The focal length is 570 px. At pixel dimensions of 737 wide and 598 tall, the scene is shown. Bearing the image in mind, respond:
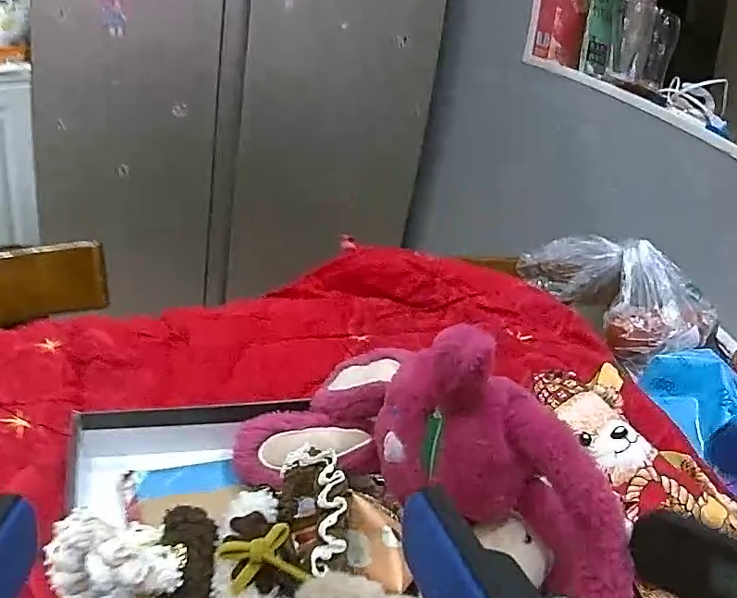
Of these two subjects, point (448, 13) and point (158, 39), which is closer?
point (158, 39)

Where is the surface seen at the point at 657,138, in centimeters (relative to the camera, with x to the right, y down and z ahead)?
(50.3, -27.0, 84.8)

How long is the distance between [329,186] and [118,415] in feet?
3.513

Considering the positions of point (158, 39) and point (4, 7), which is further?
point (4, 7)

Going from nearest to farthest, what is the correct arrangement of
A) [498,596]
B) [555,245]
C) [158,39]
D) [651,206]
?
[498,596], [555,245], [651,206], [158,39]

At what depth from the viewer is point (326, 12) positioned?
1.108 m

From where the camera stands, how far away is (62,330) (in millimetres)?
417

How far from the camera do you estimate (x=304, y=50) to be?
113.4 cm

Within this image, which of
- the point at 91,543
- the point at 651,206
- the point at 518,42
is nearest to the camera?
the point at 91,543

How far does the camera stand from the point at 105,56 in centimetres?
96.6

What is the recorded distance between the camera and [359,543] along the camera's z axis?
251 mm

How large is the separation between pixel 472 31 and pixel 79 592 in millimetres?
1331

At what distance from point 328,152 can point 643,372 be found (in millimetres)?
932

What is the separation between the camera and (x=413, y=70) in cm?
126.3

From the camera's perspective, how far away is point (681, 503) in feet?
1.289

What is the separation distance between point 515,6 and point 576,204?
446mm

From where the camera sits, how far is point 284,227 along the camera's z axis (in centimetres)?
134.1

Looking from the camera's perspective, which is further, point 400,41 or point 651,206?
point 400,41

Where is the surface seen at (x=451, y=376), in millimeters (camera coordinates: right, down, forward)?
(37, 33, 247)

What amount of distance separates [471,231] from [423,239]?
0.654ft

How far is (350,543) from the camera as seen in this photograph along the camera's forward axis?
0.252m

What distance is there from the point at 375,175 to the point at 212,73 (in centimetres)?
46.7

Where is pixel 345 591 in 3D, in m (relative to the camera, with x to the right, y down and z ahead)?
(-0.004, 0.117, 0.209)
